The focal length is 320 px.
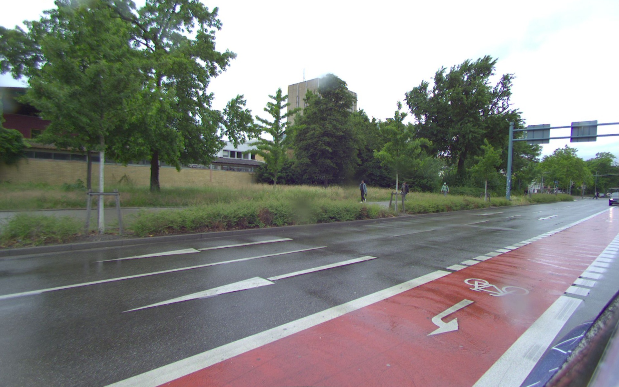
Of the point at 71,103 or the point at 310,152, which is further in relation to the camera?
the point at 310,152

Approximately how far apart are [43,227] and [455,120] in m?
46.0

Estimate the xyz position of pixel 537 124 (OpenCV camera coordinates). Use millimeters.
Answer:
(21925, -5934, 30229)

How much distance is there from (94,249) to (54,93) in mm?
3399

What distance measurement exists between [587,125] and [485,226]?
922 inches

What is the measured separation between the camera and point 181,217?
31.0 feet

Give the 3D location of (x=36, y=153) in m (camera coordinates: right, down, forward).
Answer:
(-18.52, -2.38, 22.04)

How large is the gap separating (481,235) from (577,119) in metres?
26.5

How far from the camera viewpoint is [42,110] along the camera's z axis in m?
7.73

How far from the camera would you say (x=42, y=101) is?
7.16 metres

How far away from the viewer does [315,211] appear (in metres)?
12.5

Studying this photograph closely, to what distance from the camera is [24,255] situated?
21.2ft

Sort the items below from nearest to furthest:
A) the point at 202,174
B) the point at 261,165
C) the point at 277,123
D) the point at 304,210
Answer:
the point at 304,210
the point at 277,123
the point at 202,174
the point at 261,165

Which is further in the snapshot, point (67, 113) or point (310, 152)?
point (310, 152)

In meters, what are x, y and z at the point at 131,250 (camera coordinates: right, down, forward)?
(-4.01, 1.34, 7.36)

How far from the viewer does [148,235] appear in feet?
28.1

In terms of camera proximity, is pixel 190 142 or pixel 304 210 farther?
pixel 190 142

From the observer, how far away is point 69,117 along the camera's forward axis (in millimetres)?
7246

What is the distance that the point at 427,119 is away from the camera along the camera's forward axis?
149 ft

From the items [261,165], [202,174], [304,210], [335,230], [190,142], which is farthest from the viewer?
[261,165]

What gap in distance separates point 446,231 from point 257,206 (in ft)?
22.4

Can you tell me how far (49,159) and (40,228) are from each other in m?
19.7

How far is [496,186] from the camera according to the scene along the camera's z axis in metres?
46.3
